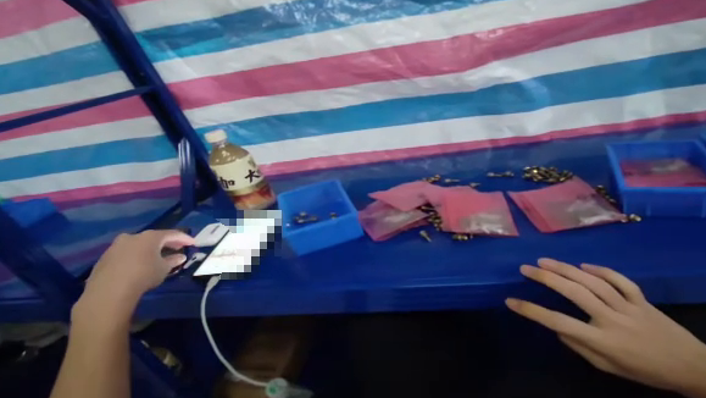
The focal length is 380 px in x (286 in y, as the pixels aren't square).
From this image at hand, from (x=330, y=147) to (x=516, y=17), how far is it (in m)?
0.446

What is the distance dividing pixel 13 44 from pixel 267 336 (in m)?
0.995

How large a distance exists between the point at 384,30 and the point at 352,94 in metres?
0.152

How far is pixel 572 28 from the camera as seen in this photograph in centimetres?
52.1

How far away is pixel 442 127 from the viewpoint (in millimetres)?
688

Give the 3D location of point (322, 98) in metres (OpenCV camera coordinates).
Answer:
(-0.059, -0.249, 0.698)

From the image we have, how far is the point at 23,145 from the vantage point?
0.872 m

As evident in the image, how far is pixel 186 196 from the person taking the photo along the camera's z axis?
777 mm

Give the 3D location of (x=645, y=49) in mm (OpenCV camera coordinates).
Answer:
(460, -308, 548)

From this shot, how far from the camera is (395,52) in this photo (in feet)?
1.917

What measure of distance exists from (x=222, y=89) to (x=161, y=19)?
0.604 ft

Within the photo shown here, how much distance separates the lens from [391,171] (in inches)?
30.28

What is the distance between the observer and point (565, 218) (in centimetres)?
42.7

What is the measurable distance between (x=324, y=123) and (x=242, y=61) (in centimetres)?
21.4

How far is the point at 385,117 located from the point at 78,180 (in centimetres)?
80.6

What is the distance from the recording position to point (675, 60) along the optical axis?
54.6 centimetres

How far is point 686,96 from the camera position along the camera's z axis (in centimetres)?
57.2

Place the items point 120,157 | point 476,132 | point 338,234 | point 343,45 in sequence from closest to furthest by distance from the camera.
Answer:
point 338,234
point 343,45
point 476,132
point 120,157

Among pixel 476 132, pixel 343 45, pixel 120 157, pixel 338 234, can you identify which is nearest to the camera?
pixel 338 234

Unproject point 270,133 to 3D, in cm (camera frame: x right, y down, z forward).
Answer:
(-17.2, -18.0, 78.8)

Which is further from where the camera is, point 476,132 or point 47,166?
point 47,166

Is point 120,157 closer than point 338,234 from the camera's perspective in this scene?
No
